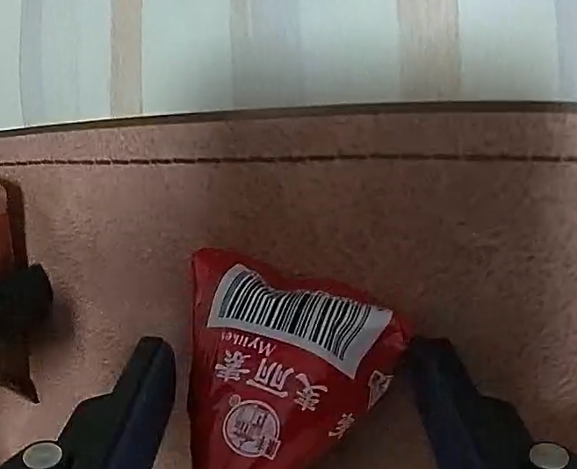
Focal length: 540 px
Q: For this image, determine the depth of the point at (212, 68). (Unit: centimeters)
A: 13.4 centimetres
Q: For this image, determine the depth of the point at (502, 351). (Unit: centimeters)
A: 10.7 centimetres
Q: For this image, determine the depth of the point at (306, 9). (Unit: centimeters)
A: 12.3 centimetres
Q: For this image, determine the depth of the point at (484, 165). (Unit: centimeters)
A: 10.5 centimetres
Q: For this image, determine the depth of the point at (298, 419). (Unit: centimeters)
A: 10.3 centimetres
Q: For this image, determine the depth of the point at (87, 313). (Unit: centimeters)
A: 14.8 centimetres
